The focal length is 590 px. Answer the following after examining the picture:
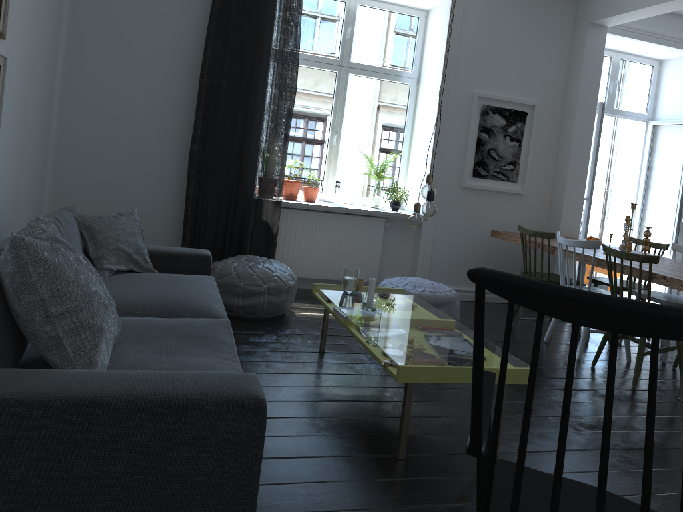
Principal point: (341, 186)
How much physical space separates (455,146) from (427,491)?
3719mm

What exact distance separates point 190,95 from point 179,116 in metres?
0.20

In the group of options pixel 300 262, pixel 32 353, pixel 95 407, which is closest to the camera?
pixel 95 407

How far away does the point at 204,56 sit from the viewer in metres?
4.64

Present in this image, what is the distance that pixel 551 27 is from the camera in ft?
18.5

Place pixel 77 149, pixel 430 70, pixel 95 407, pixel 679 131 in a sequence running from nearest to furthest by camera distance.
pixel 95 407
pixel 77 149
pixel 430 70
pixel 679 131

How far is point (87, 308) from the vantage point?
1.74 m

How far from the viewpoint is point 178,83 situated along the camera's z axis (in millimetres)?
4725

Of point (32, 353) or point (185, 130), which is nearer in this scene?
point (32, 353)

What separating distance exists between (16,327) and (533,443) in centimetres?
216

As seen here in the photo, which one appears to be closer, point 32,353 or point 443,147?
point 32,353

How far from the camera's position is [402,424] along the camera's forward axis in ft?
7.63

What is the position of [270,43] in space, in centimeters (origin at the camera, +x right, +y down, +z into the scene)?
(-58, -116, 476)

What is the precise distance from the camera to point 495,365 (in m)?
7.10

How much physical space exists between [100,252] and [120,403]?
1.88 m

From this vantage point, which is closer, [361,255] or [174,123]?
[174,123]

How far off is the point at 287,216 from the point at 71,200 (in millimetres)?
1710

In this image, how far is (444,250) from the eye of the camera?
5.49 m

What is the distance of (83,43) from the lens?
4510mm

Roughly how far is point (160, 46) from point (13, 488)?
3796 mm

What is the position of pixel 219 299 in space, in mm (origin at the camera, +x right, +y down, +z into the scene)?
(-637, 592, 3057)

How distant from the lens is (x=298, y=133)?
5522 mm

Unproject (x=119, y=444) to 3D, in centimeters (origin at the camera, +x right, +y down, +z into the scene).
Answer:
(-55, 65, 147)
